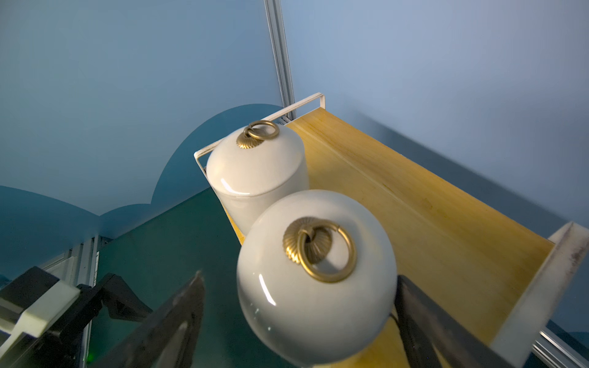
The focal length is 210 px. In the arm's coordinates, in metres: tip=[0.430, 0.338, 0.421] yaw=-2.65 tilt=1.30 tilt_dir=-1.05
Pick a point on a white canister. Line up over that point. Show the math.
White canister: pixel (317, 266)
Spot straight below the gripper: (295, 293)
Offset right in the picture ≈ 0.012 m
Offset up in the picture ≈ 0.003 m
Picture right, in the arm's axes = (cos(yaw), sin(yaw)) = (cos(-2.65), sin(-2.65)) = (-0.882, -0.472)
Picture up, in the arm's axes = (-sin(yaw), cos(yaw)) = (0.472, -0.882)
Move = offset right × picture right + offset up × picture up = 0.012 × (-0.882, -0.472) + 0.003 × (0.472, -0.882) = (-0.009, -0.008) m
New position = tip + move = (0.430, 0.338) + (-0.009, -0.008) = (0.421, 0.330) m
Distance to move = √((-0.009)² + (-0.008)²) = 0.012 m
Lined up to begin with (within 0.02 m)? 0.012 < 0.02, so yes
